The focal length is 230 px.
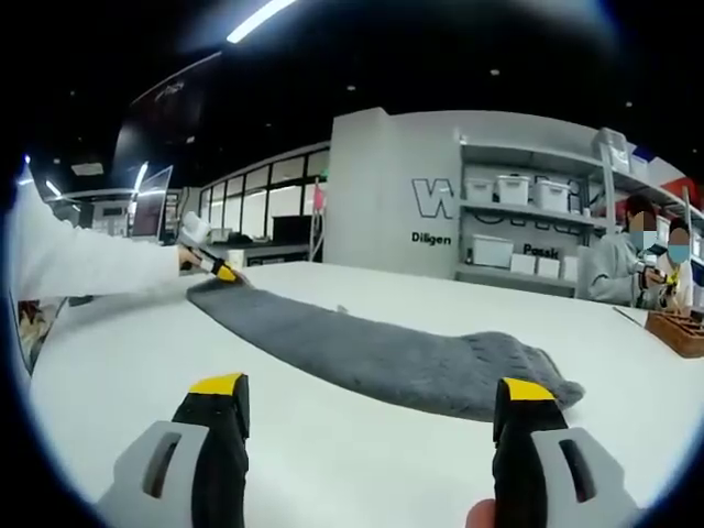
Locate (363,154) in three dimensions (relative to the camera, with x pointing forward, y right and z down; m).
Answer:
(2.679, -0.012, -1.522)

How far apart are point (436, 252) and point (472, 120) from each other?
1.710 m

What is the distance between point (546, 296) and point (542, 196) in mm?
1288

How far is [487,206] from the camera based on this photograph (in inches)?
66.94

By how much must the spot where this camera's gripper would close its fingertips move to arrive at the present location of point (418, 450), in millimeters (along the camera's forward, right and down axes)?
(12, 31, 82)

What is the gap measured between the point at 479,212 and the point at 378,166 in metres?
1.308

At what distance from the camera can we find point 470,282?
232.5cm

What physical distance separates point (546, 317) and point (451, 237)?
2112mm

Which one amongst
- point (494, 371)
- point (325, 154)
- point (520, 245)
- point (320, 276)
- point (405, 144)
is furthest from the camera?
point (325, 154)

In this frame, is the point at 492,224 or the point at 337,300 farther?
the point at 492,224

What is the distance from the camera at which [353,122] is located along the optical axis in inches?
103.62

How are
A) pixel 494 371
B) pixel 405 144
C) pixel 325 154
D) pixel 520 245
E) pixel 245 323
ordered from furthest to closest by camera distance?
pixel 325 154, pixel 405 144, pixel 520 245, pixel 245 323, pixel 494 371

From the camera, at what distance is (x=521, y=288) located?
2.069m

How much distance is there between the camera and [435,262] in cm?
256.6

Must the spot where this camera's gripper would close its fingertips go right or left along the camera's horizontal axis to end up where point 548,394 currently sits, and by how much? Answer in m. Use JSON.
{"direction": "right", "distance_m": 0.070}

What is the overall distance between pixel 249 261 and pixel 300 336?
225.4 cm

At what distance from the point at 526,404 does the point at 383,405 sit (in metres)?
0.158

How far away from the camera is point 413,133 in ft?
8.040

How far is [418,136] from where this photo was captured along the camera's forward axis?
2432mm

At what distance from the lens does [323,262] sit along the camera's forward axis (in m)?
3.109

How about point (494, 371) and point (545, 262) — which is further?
point (545, 262)

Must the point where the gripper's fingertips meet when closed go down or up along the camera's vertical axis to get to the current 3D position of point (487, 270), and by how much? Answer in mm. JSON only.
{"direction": "up", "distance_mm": 94}

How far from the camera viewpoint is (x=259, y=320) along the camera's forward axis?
35.2cm

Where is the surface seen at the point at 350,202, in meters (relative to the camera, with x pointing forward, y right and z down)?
(2.841, -0.178, -0.903)

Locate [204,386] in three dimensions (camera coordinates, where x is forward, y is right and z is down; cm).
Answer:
(7.7, -7.2, 5.0)

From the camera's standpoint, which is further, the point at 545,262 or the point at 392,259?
the point at 392,259

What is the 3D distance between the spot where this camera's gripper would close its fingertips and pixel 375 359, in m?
0.153
